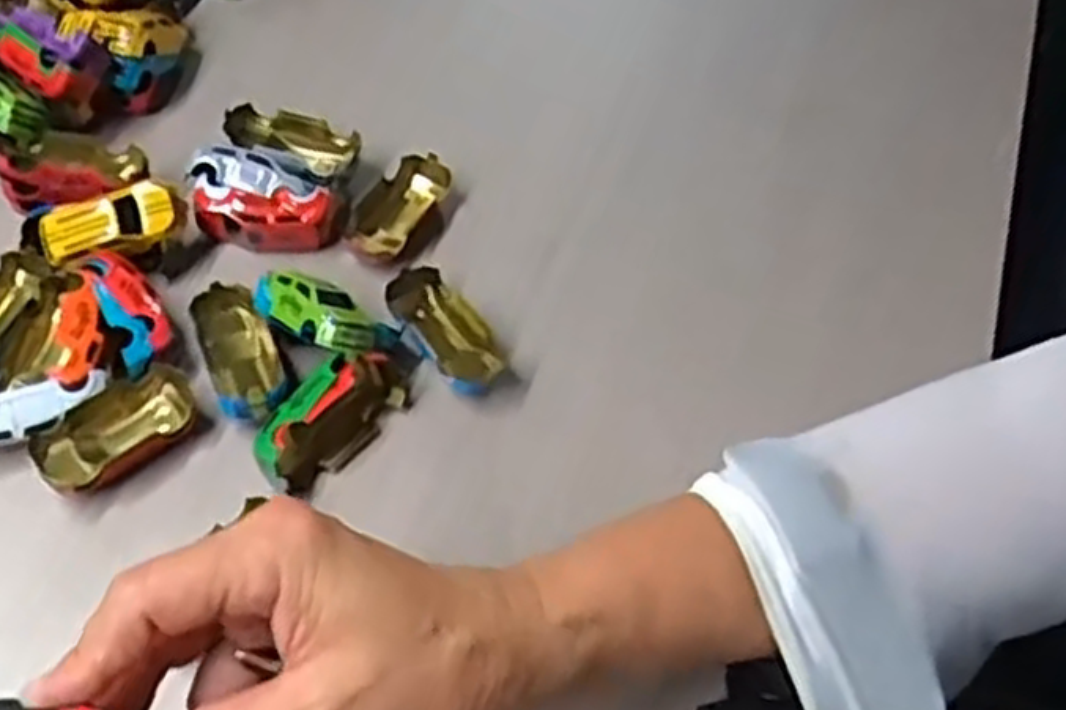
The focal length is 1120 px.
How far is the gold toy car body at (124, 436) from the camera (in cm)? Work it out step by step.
Opposite edges: (43, 480), (189, 383)
Physical size ≈ 6.9 cm
Apparent size = √((189 - 43)² + (480 - 383)²) = 175 px
Distance = focal length × physical size / apparent size = 1120 × 6.9 / 175 = 44.2 cm
